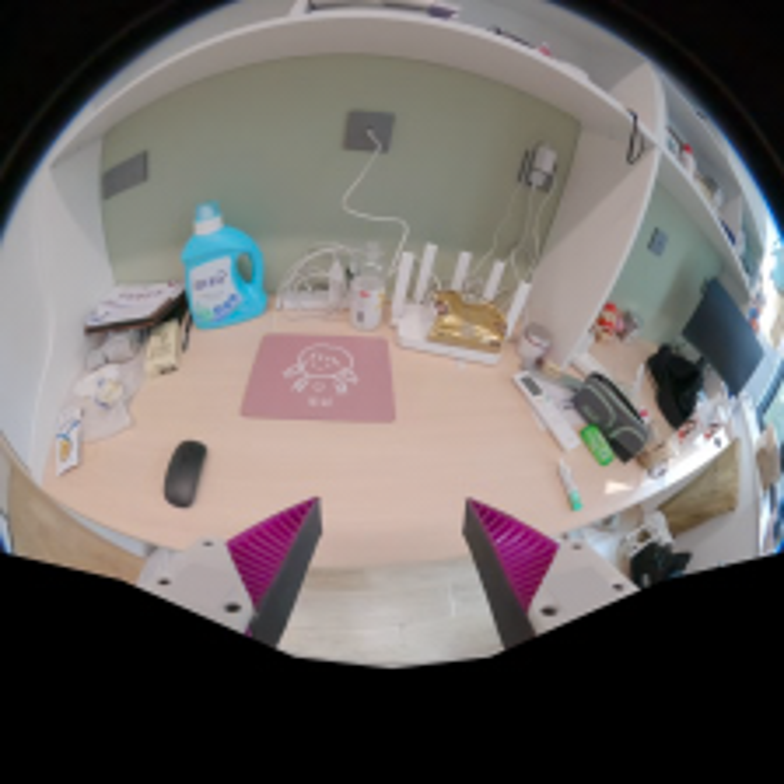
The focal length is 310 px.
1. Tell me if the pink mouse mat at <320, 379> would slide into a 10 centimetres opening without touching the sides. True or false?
false
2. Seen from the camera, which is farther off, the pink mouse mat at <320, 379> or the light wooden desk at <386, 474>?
The pink mouse mat lies farther out.
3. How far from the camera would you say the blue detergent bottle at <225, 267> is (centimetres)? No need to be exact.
It's 50 centimetres away.
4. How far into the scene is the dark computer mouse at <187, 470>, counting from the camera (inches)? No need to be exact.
The depth is 14 inches.
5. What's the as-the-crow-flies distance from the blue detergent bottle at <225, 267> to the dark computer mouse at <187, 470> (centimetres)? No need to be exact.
Best guess: 38 centimetres.
